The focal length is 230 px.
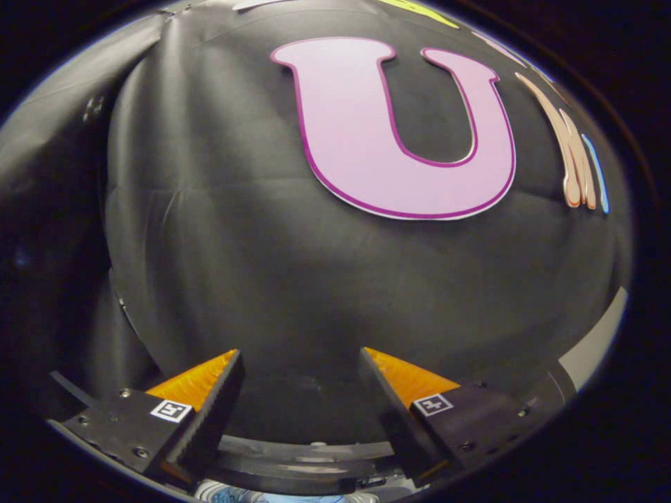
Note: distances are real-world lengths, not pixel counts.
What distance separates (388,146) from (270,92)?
0.132 m

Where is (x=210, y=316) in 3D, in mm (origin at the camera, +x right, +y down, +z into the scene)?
(-138, 84, 218)

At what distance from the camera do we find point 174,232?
196 millimetres

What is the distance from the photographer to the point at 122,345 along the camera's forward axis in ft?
0.658

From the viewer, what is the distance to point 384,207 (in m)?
0.198

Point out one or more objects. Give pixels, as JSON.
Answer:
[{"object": "pale strip", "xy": [602, 334]}]

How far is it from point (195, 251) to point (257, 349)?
0.468ft

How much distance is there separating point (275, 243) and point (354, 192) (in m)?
0.088

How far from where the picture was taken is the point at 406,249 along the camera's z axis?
0.205 metres

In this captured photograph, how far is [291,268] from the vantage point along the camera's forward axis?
209 mm

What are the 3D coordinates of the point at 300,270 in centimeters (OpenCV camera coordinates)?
(-3.2, 2.0, 21.0)

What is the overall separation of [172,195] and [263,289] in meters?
0.151

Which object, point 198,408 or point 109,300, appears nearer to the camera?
point 198,408

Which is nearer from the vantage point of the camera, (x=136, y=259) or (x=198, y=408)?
(x=198, y=408)

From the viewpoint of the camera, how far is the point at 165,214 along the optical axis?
19.1 centimetres

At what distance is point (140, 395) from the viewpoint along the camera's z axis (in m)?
0.050

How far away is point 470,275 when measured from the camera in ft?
0.682

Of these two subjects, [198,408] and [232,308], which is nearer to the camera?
[198,408]
